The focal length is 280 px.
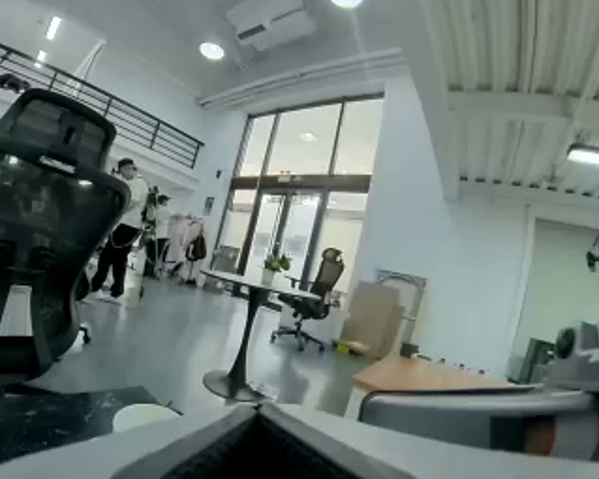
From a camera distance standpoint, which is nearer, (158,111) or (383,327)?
(383,327)

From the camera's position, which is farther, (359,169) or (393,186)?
(359,169)

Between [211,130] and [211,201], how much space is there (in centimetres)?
183.7

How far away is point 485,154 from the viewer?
3.061m

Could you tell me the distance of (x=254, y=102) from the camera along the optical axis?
595.0 centimetres

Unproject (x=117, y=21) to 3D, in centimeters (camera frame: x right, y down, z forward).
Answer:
(-316.0, -417.6, 396.0)

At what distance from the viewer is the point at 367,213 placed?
443.3cm

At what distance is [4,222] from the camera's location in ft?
1.658

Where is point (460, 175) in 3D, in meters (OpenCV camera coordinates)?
(2.279, -0.922, 3.817)

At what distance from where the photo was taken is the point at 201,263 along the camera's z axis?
5.470m

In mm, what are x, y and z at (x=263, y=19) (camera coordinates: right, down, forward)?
(-475, -3662, 4126)

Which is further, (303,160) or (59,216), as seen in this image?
(303,160)

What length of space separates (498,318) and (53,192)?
4.369 metres

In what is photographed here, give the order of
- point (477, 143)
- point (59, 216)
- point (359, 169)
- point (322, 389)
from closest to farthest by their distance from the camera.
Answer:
point (59, 216) → point (322, 389) → point (477, 143) → point (359, 169)

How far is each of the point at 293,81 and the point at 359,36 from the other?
4.835 feet

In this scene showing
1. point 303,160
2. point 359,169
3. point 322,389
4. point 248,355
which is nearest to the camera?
point 322,389

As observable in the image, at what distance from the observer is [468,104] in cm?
220.5

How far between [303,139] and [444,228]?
3155 millimetres

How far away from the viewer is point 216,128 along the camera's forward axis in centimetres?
634.0

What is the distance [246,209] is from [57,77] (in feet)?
14.620

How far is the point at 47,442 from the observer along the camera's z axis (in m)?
0.203

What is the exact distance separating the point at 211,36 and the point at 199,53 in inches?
25.74

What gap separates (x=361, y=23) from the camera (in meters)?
4.237
